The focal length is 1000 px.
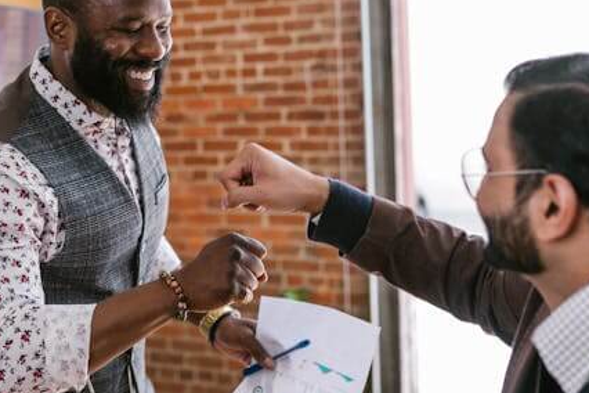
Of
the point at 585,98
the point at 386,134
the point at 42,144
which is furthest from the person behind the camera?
the point at 386,134

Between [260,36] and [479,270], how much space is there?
3.12m

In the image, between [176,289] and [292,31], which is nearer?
[176,289]

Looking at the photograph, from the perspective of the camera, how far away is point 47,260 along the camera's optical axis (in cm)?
160

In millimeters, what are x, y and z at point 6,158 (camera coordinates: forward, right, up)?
(1533, -445, 59)

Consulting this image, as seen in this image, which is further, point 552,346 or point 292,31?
point 292,31

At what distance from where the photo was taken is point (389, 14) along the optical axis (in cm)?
448

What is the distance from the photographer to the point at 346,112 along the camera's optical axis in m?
4.53

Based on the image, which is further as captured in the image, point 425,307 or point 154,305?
point 425,307

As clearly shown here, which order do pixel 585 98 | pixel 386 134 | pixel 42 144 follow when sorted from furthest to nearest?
pixel 386 134, pixel 42 144, pixel 585 98

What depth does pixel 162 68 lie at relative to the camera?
1823 mm

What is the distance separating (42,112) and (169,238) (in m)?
3.40

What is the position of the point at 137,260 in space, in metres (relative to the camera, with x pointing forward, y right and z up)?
(1.76, -0.28, -0.11)

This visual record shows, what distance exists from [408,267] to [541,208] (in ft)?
1.72

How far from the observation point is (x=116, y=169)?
1750 millimetres

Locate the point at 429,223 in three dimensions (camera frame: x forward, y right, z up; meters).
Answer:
(1.81, 0.24, -0.05)

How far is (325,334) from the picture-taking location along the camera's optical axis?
5.33ft

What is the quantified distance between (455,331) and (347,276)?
2.73 ft

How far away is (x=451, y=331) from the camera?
5031 millimetres

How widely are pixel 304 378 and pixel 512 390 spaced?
354 mm

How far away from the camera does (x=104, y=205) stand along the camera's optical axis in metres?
1.66

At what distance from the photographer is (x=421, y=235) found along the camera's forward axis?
70.3 inches

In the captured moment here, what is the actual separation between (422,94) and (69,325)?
3340mm
